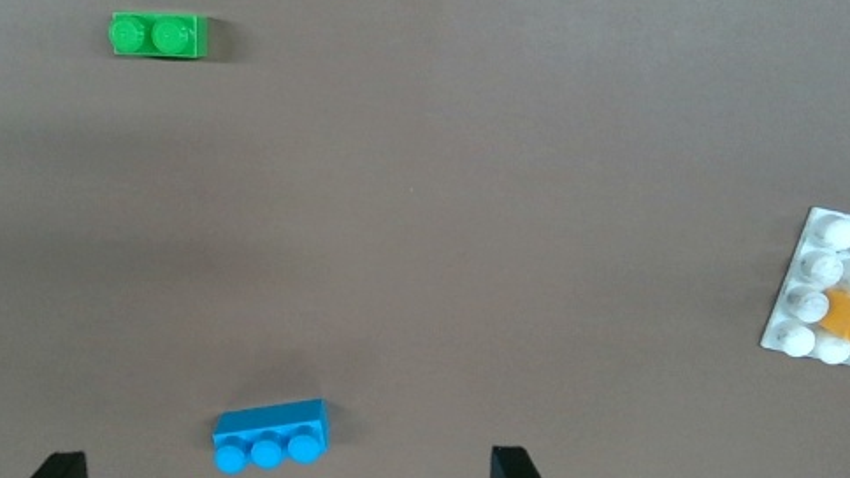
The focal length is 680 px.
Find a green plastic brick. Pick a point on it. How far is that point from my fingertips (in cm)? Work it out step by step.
Where the fingertips would meet: pixel (292, 461), depth ≈ 16.4 cm
Green plastic brick: pixel (137, 34), depth ≈ 49.4 cm
Forward = object depth - fingertip depth = 49.4 - 16.4 = 33.0 cm
Right of the fingertips ≈ -13.4 cm
Down from the fingertips ≈ -18.6 cm
Straight-line distance = sqrt(forward^2 + right^2 + down^2) = sqrt(33.0^2 + (-13.4)^2 + (-18.6)^2) = 40.2 cm
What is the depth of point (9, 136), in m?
0.568
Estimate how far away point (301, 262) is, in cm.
58.6
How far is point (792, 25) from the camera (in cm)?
52.4
